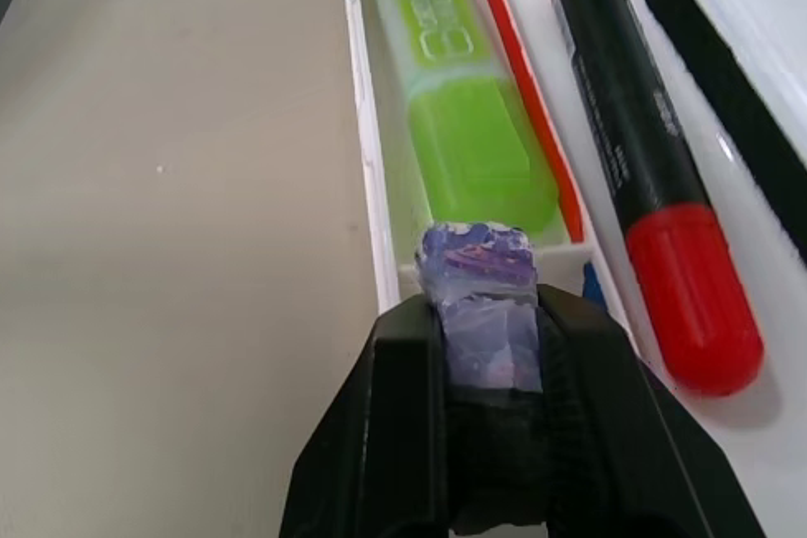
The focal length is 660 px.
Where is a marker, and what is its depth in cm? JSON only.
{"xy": [695, 299], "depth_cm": 12.6}
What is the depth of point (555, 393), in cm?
7.3
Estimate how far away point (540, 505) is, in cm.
7.3
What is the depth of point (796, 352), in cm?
14.0
